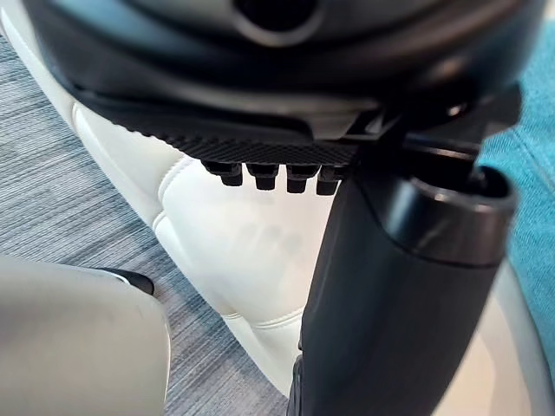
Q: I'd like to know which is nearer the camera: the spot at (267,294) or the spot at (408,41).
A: spot at (408,41)
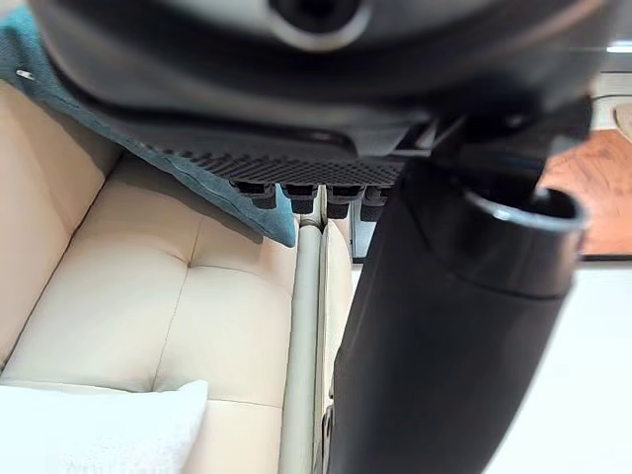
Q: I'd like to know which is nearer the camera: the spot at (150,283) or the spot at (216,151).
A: spot at (216,151)
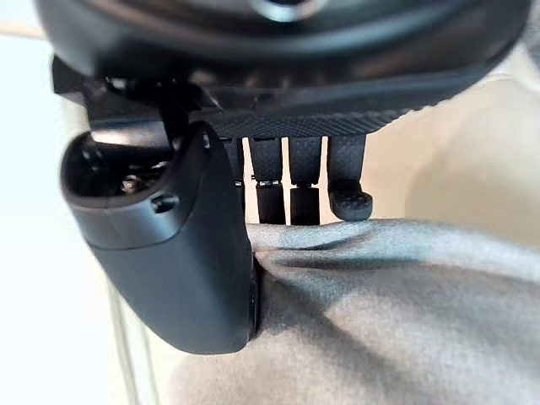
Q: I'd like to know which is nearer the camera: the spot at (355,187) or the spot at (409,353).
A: spot at (409,353)
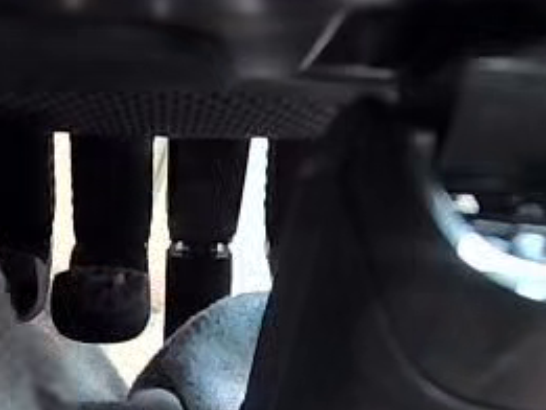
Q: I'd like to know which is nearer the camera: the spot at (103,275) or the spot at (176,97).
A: spot at (176,97)
